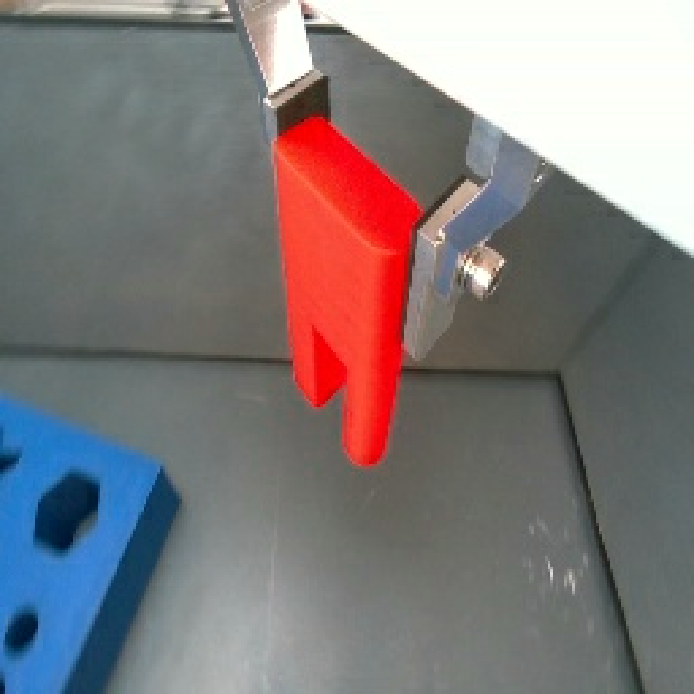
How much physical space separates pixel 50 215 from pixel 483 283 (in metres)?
0.395

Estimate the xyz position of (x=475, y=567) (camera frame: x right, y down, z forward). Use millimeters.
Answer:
(103, 124, 315)

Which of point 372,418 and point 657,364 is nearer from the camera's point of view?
point 372,418

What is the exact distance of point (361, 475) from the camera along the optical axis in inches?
13.64

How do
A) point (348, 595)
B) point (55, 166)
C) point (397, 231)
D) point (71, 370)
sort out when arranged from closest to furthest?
1. point (397, 231)
2. point (348, 595)
3. point (55, 166)
4. point (71, 370)

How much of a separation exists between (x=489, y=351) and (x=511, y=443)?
6.4cm

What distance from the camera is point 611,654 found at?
0.954 feet

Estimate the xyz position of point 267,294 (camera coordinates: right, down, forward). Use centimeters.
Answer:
(-6.4, -3.5, 37.5)

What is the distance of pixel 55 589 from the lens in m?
0.255

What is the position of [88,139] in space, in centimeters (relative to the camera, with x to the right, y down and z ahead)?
(-21.2, -13.2, 35.5)

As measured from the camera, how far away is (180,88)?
0.347 meters

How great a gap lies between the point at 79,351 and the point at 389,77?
33.0 cm

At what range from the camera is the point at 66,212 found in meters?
0.365

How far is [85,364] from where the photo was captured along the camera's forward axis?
0.388 metres

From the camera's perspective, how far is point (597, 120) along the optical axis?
0.202 feet

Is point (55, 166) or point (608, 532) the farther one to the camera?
point (55, 166)

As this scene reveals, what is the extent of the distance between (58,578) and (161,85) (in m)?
0.285

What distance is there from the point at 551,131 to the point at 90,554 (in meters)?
0.302

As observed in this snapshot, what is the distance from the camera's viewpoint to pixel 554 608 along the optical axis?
0.304 metres

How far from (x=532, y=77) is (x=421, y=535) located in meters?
0.297

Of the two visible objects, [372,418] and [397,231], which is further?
[372,418]

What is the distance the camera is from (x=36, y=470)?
28.9 centimetres

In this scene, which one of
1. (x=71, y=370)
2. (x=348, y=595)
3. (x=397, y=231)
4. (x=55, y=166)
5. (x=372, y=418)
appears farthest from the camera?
(x=71, y=370)
